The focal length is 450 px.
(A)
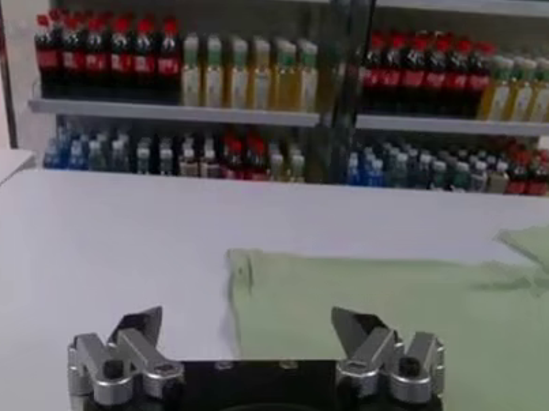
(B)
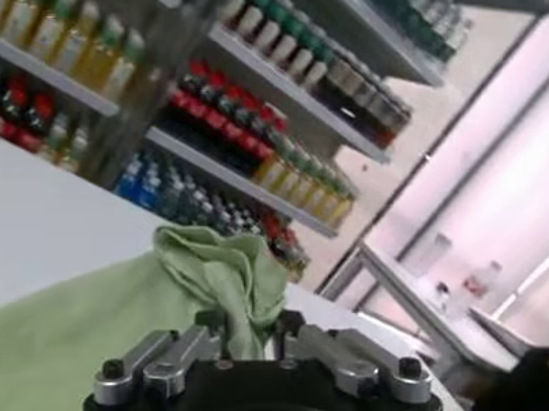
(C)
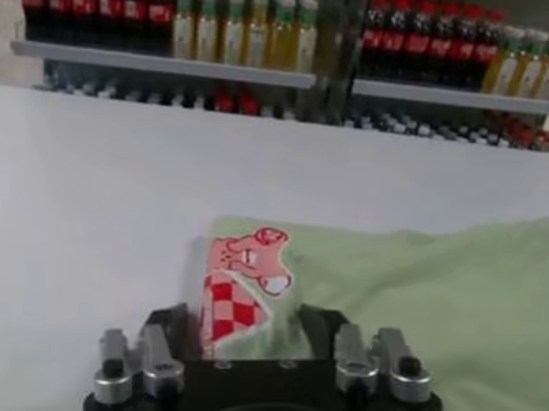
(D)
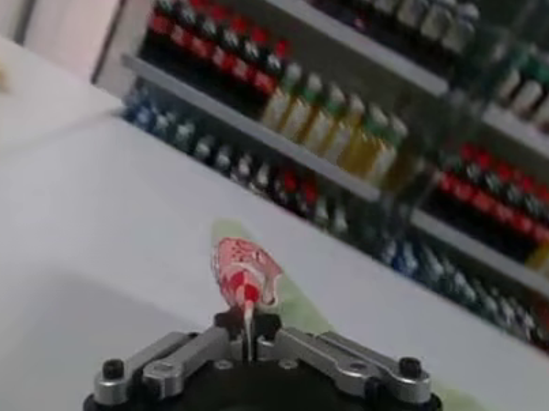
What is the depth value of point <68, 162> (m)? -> Roughly 0.418 metres.
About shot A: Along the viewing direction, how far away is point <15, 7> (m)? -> Roughly 1.187 metres.
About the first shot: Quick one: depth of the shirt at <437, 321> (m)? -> Roughly 0.392 metres.
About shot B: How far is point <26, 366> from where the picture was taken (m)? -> Roughly 0.254 metres.
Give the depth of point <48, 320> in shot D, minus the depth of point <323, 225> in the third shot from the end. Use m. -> -1.531 metres.
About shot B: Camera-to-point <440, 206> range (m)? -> Roughly 2.880 metres.
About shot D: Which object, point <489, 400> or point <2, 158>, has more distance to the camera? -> Point <489, 400>.
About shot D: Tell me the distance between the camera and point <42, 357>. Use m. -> Roughly 0.228 metres.
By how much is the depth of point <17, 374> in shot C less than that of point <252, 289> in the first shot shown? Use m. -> 0.220 metres.
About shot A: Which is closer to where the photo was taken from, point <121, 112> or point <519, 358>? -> Point <519, 358>.
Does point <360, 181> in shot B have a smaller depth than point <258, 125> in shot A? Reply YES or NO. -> NO.
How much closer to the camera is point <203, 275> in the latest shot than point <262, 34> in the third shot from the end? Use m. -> 1.053 metres.
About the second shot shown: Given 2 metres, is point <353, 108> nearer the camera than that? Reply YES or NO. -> YES.
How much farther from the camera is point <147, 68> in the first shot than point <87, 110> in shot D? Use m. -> 0.768 metres.
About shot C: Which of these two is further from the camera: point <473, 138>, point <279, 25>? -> Point <473, 138>.
